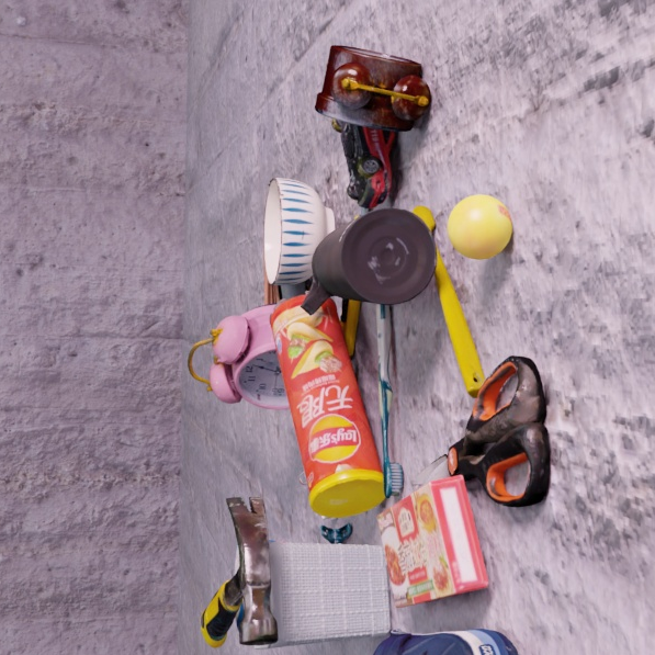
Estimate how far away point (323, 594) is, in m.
0.85
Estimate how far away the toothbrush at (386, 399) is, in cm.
86.6
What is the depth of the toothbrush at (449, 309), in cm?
72.7
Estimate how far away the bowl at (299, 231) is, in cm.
110.5
